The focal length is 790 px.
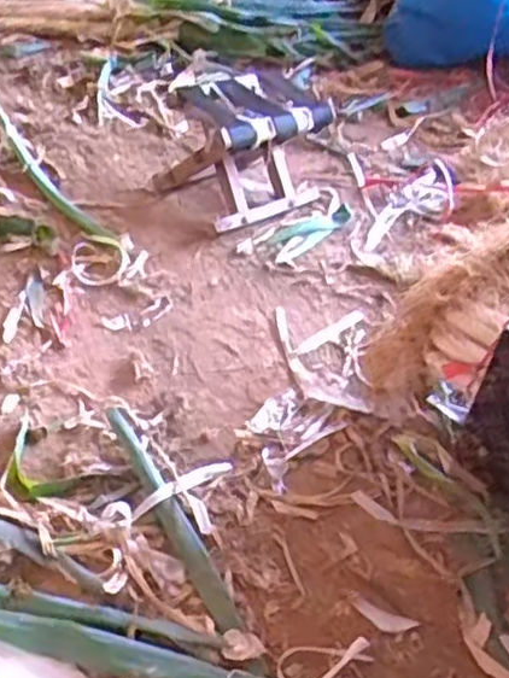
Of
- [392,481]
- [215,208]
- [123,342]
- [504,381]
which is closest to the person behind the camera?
[504,381]

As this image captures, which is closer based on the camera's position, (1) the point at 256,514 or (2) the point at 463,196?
(1) the point at 256,514

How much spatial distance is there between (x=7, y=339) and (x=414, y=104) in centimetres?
101.5

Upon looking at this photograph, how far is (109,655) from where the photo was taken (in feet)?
2.580

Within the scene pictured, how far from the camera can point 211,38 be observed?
5.627 ft

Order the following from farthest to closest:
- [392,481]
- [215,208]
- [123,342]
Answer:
[215,208]
[123,342]
[392,481]

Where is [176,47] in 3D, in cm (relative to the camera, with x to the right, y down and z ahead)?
(-16.1, -60.1, 170.6)

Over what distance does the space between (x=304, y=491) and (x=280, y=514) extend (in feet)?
0.170

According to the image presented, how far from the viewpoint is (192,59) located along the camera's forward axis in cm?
169.2

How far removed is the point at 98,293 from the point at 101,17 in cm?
81.9

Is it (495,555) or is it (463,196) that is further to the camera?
(463,196)

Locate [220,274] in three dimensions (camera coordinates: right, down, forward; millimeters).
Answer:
(-55, -101, 1276)

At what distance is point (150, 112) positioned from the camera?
1590mm

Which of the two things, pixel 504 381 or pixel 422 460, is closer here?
pixel 504 381

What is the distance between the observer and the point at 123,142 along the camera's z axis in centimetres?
151.3

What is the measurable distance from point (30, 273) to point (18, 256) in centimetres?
4.7

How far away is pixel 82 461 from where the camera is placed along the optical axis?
3.211 feet

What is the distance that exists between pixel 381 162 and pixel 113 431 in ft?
2.638

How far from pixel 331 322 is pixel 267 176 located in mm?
339

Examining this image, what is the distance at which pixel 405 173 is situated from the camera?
149.3cm

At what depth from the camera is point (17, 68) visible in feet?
5.496

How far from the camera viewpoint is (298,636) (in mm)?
835

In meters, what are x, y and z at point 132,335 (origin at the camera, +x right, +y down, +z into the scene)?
(-0.179, -0.003, 1.156)
